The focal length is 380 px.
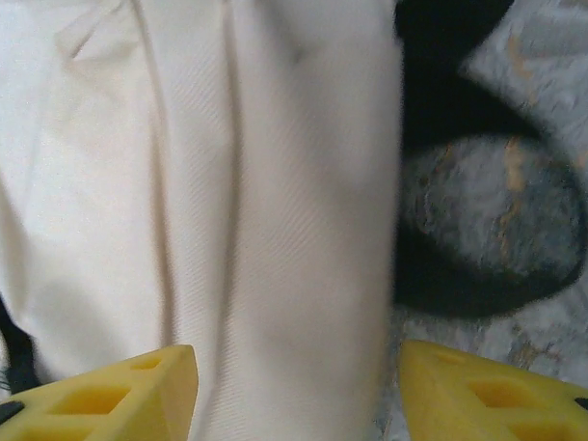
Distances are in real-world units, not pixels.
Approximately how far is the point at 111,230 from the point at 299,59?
109mm

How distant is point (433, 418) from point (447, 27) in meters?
0.11

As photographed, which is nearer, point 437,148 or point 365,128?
point 365,128

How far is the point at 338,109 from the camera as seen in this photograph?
10.1 cm

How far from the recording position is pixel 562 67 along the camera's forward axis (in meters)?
0.10

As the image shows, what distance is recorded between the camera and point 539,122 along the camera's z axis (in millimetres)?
107

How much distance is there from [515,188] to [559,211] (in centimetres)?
1.3

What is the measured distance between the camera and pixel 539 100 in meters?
0.11

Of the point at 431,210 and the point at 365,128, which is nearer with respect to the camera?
the point at 365,128

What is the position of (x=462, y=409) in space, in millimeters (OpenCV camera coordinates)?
(27, 31, 61)

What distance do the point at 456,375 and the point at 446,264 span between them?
0.174ft

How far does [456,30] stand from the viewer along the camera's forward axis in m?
0.12

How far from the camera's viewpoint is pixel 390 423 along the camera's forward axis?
129mm

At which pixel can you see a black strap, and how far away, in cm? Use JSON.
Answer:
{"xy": [446, 44], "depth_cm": 11.9}

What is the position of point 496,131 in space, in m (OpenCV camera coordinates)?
(0.061, -0.027, 0.113)

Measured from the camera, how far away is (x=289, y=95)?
0.10 metres

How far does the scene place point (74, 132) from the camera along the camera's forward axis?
0.541ft
